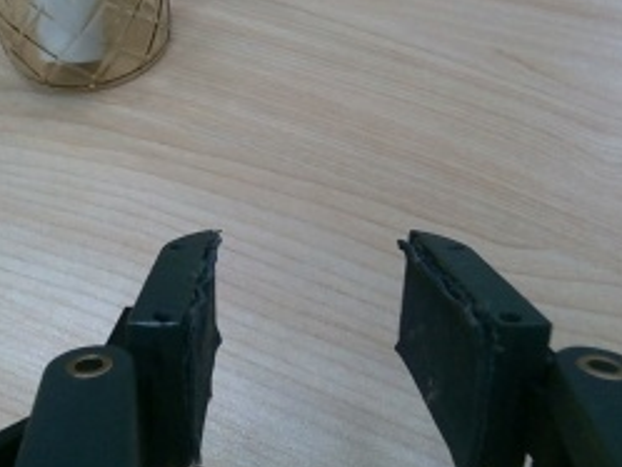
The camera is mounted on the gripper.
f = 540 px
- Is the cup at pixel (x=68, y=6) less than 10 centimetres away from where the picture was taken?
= no
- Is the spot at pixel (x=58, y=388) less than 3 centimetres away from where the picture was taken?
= no
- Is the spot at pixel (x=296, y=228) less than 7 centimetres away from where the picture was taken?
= no
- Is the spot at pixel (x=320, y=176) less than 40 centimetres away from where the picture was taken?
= yes
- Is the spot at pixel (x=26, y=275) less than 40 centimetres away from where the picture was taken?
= yes
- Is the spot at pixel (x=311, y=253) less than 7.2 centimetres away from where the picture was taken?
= no
